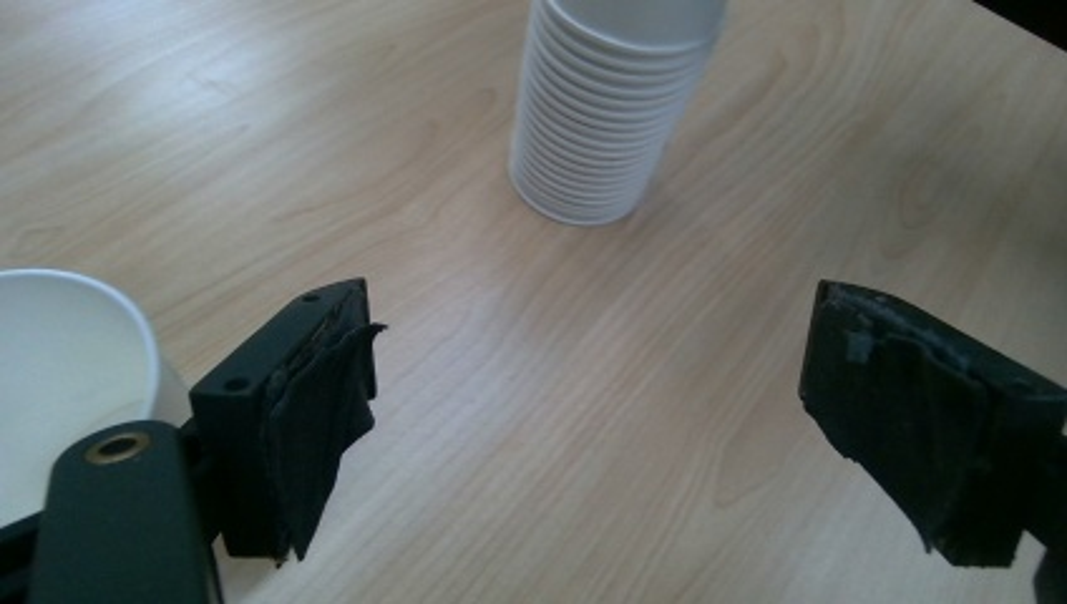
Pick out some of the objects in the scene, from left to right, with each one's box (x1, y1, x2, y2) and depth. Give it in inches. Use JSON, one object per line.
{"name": "white cup", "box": [0, 269, 189, 526], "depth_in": 6.6}
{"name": "stack of white cups", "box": [508, 0, 725, 226], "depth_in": 7.8}

